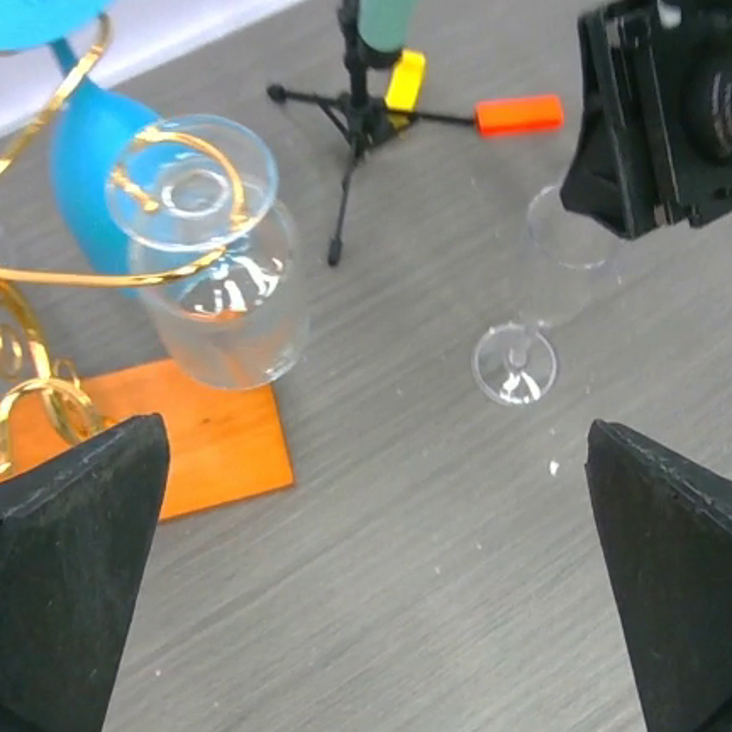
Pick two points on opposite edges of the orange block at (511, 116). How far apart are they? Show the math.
Actual span ≈ 7.9 cm
Opposite edges: (476, 119), (562, 112)
Apparent span = √((562 - 476)² + (119 - 112)²) = 86 px
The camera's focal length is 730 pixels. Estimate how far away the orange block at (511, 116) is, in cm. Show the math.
Distance from the camera = focal length × actual span / apparent span = 730 × 7.9 / 86 = 67.1 cm
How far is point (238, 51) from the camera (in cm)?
70.4
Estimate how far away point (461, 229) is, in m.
0.629
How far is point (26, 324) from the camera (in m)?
0.372
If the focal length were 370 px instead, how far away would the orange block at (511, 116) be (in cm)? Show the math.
Distance from the camera = focal length × actual span / apparent span = 370 × 7.9 / 86 = 34.0 cm
